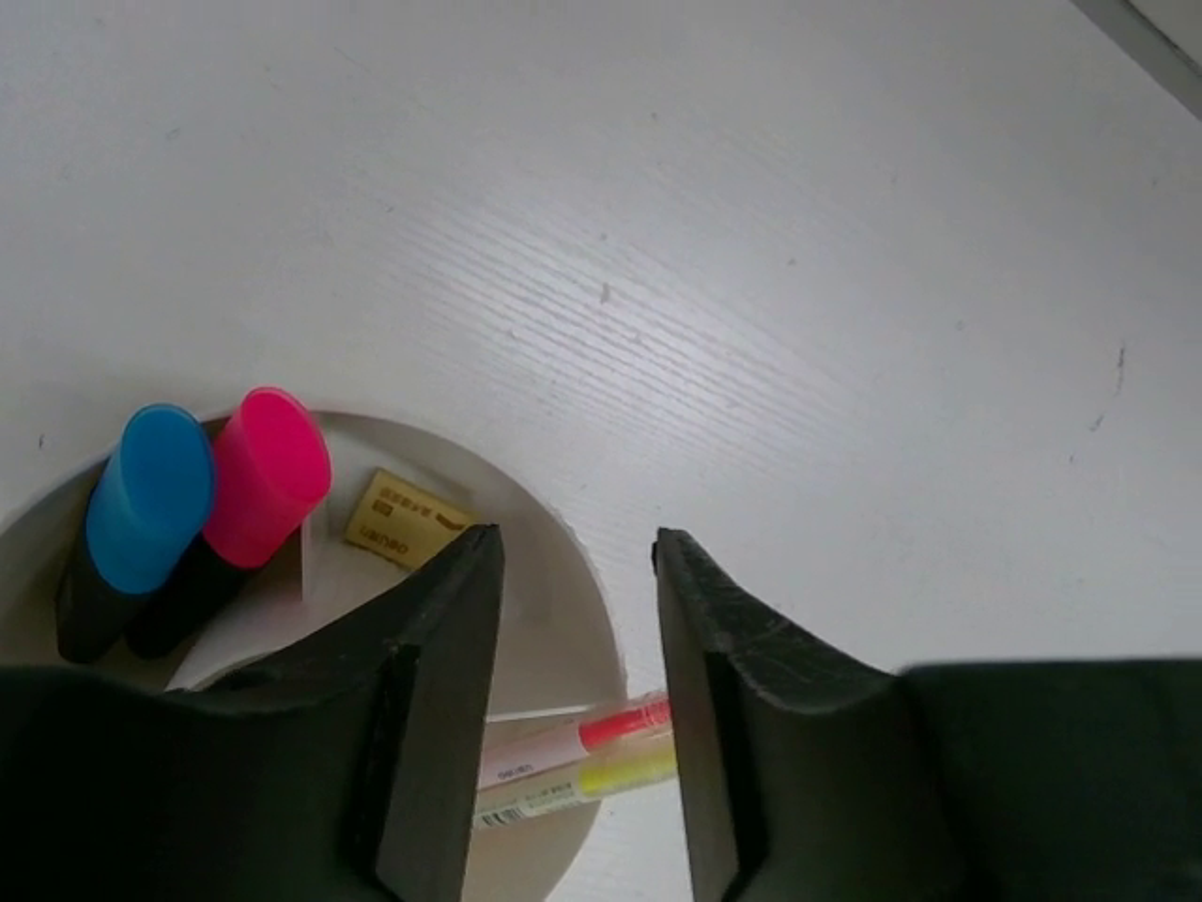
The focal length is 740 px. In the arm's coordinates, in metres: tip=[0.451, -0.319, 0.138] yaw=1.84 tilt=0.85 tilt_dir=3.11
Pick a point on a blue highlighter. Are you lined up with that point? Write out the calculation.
Blue highlighter: pixel (153, 497)
Where the gripper would land if it went straight down: (546, 521)
Error right in the picture ≈ -0.078 m
Error up in the picture ≈ 0.011 m
Picture right, in the arm's axes = (cos(yaw), sin(yaw)) = (cos(1.84), sin(1.84)) = (-0.266, 0.964)
Picture up, in the arm's axes = (-sin(yaw), cos(yaw)) = (-0.964, -0.266)
Move = error right × picture right + error up × picture up = -0.078 × (-0.266, 0.964) + 0.011 × (-0.964, -0.266) = (0.010, -0.078) m
Target = tip + move = (0.451, -0.319) + (0.010, -0.078) = (0.461, -0.397) m
Distance to move = √(0.010² + (-0.078)²) = 0.079 m
Lined up (within 0.02 m)? 0.079 ≥ 0.02, so no
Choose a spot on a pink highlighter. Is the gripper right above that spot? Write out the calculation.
Pink highlighter: pixel (269, 451)
Where the gripper would land if it went straight down: (546, 521)
Error right in the picture ≈ -0.058 m
Error up in the picture ≈ 0.019 m
Picture right, in the arm's axes = (cos(yaw), sin(yaw)) = (cos(1.84), sin(1.84)) = (-0.266, 0.964)
Picture up, in the arm's axes = (-sin(yaw), cos(yaw)) = (-0.964, -0.266)
Move = error right × picture right + error up × picture up = -0.058 × (-0.266, 0.964) + 0.019 × (-0.964, -0.266) = (-0.003, -0.061) m
Target = tip + move = (0.451, -0.319) + (-0.003, -0.061) = (0.448, -0.380) m
Distance to move = √((-0.003)² + (-0.061)²) = 0.061 m
Lined up (within 0.02 m)? 0.061 ≥ 0.02, so no
